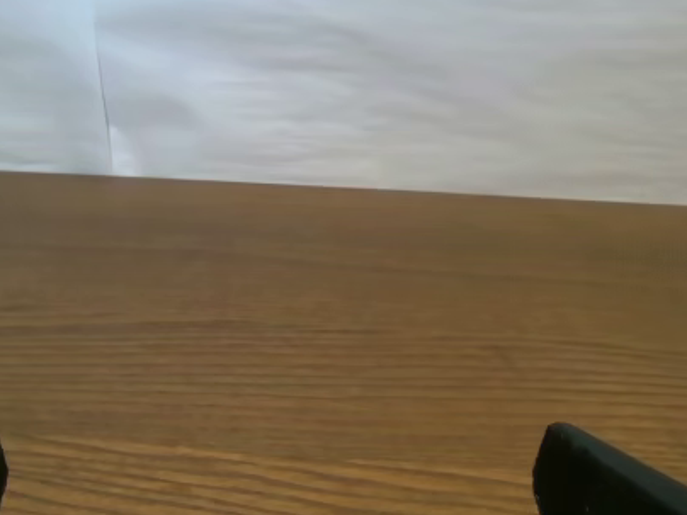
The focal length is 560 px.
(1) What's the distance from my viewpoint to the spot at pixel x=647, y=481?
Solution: Around 0.08 metres
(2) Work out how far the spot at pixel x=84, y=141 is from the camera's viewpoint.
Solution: Around 0.60 metres
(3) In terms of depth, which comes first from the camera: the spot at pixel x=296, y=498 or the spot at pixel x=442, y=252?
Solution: The spot at pixel x=296, y=498
